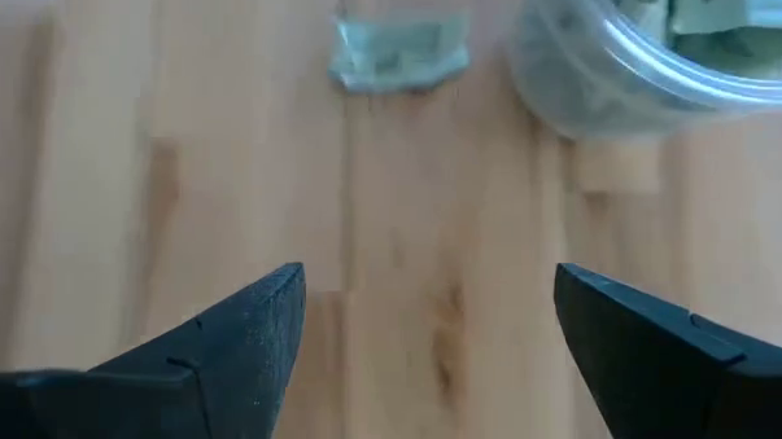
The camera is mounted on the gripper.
How much higher or lower than the tool line is the cup at (649, 51), as seen by the wrist camera? -> up by 2.2 in
How should I move, left or right, to get my gripper in line with the cup at (649, 51)? -> right
What's the approach-axis offset to the cup at (649, 51) from the fingertips? -> 0.9 in
